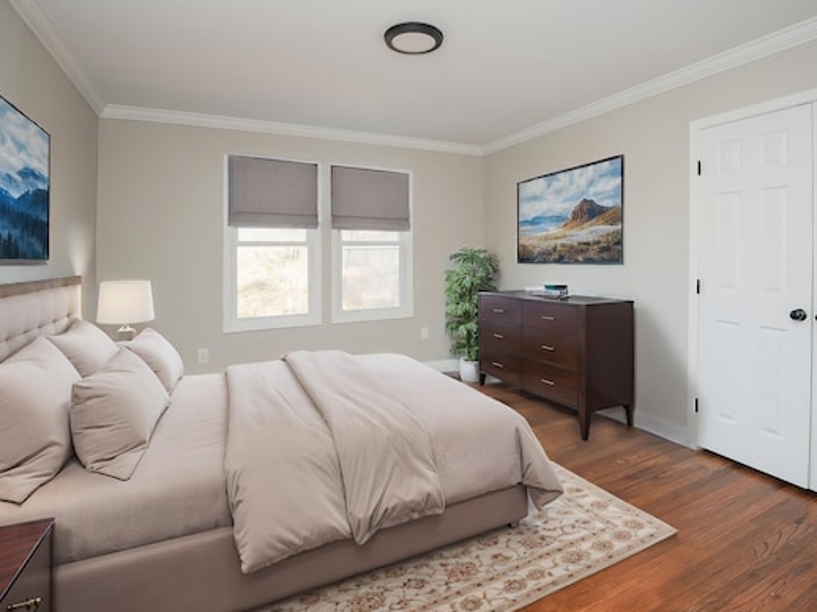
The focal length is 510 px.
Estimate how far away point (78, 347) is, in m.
2.420
